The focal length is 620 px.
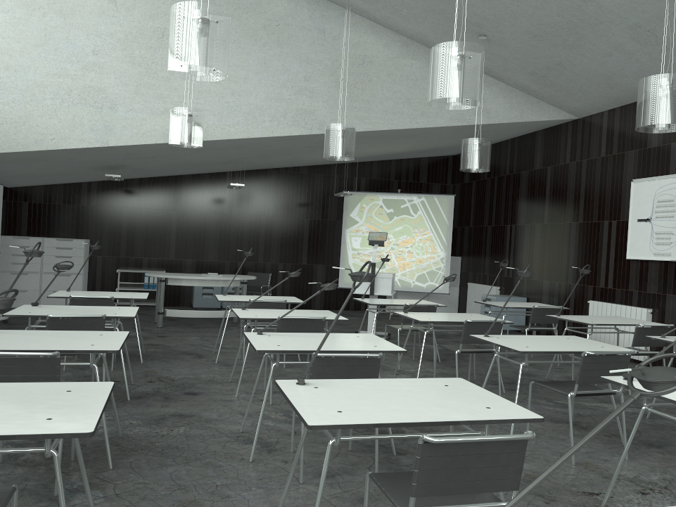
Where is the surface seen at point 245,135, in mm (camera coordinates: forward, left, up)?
(7684, 1133, 1453)

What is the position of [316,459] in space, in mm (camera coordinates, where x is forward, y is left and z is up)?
(3676, 124, -1214)

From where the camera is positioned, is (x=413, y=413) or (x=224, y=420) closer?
(x=413, y=413)

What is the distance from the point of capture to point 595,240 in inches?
330

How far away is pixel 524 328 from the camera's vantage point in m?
7.18

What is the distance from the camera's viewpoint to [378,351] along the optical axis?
366 centimetres

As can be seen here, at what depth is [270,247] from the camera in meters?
11.8

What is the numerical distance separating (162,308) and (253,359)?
8.45 ft

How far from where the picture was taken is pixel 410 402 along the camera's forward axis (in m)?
2.45

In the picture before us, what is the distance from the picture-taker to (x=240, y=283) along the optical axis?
9.08 m

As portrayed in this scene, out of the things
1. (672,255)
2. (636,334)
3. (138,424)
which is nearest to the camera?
(138,424)

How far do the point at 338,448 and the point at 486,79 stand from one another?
6.23 metres

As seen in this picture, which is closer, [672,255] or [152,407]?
[152,407]

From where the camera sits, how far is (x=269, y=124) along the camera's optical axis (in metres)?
7.76

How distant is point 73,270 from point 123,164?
2380 millimetres

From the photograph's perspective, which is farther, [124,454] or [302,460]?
[124,454]

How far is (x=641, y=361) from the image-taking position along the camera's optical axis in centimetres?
748

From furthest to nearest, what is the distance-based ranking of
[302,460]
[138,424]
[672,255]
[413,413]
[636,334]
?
[672,255] → [636,334] → [138,424] → [302,460] → [413,413]

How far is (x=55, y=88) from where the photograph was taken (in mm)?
7135

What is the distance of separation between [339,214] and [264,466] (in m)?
8.87

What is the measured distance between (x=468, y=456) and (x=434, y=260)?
30.7 ft

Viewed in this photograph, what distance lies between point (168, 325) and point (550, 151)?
20.6ft

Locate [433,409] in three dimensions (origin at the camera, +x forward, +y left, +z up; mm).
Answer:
(2361, -363, -592)
